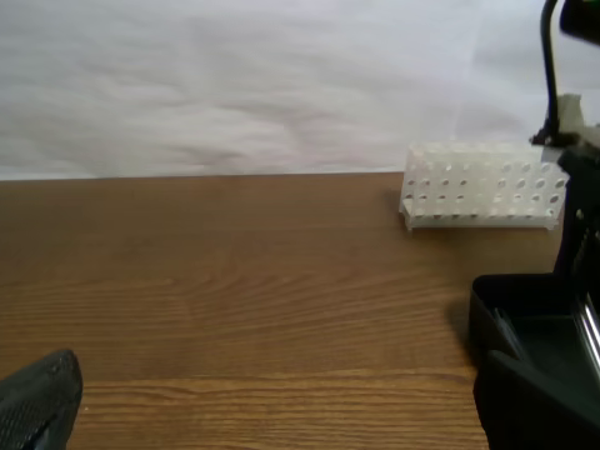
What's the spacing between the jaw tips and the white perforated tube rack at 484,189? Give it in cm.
44.2cm in a straight line.
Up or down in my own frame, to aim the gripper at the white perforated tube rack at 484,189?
It's down.
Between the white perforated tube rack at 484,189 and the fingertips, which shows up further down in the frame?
The fingertips are further down in the frame.
